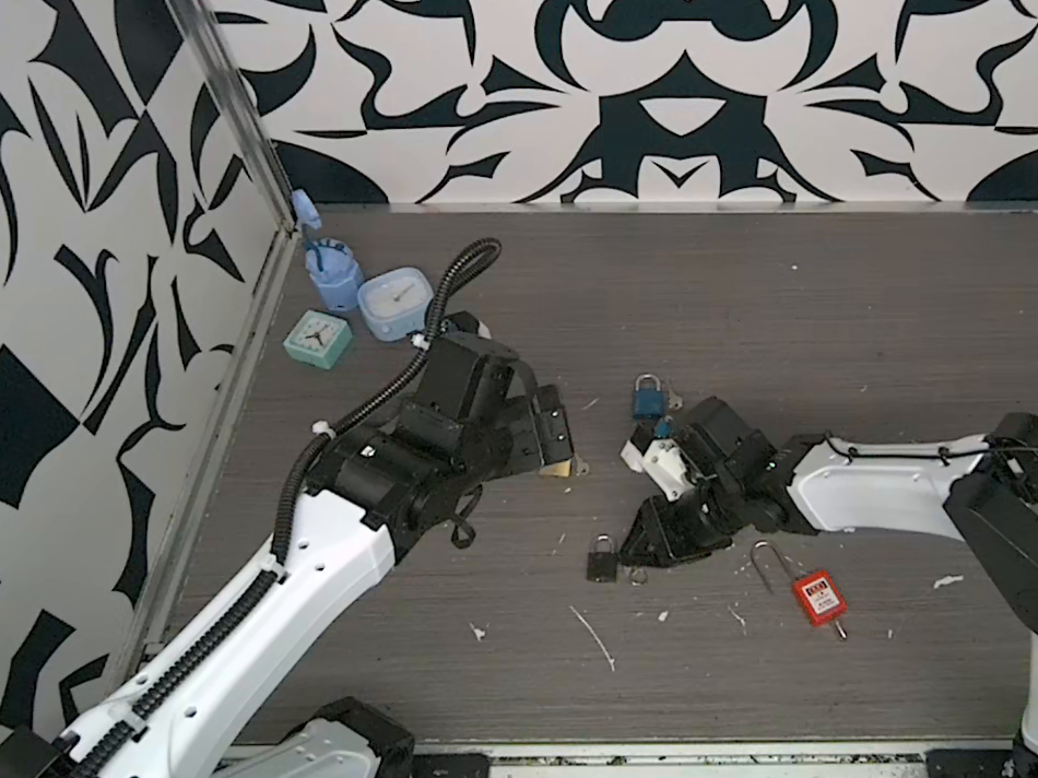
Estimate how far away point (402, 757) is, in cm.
66.5
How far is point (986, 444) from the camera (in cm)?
55.7
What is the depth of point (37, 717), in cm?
76.2
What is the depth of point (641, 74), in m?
1.113
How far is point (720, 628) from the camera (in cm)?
86.2
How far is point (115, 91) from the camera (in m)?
0.901
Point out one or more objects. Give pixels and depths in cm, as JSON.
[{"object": "blue padlock", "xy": [647, 404], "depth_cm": 101.7}, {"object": "green small clock", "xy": [317, 338], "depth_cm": 105.7}, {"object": "blue pen holder", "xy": [335, 271], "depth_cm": 106.1}]
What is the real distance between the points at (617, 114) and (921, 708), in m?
0.810
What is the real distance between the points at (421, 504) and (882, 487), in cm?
32.4
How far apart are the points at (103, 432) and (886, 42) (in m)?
1.026
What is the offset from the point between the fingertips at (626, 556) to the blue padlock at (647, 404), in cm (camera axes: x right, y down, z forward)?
2.3, -14.7, 12.5
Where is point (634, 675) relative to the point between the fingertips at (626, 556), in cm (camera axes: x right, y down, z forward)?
0.9, 9.9, -6.3
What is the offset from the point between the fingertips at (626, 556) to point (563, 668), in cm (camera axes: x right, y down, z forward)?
-6.3, 9.6, -5.4
